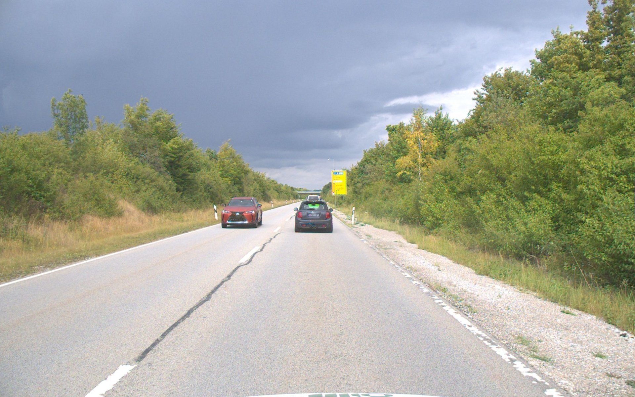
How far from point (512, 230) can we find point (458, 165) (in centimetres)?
1304

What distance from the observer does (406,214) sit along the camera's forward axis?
31527 mm

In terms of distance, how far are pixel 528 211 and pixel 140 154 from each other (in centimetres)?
3132

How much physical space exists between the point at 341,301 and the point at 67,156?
22028mm

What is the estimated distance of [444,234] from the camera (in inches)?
857

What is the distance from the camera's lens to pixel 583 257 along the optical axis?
11184mm

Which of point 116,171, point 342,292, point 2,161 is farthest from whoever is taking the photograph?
point 116,171

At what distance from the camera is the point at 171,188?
38.3 m

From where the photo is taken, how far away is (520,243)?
13.2 meters

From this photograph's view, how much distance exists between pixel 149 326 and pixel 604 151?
9743 mm

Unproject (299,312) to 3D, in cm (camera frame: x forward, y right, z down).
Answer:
(707, -31, 148)

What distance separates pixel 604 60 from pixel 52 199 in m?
20.1

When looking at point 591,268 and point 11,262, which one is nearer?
point 591,268

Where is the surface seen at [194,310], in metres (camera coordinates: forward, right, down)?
(7.17, -1.72, 1.48)

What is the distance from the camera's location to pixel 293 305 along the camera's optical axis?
7495mm

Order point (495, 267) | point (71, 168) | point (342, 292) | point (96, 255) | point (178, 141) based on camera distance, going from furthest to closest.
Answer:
point (178, 141) > point (71, 168) > point (96, 255) > point (495, 267) > point (342, 292)

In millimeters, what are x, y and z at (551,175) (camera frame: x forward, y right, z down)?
(14976, 6406, -518)

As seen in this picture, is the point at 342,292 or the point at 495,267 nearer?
the point at 342,292

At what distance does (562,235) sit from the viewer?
11934 mm

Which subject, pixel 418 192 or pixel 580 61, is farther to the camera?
pixel 418 192

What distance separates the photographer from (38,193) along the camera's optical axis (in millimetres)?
20113

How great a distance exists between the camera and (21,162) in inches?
692

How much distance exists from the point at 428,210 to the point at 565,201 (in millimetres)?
11344
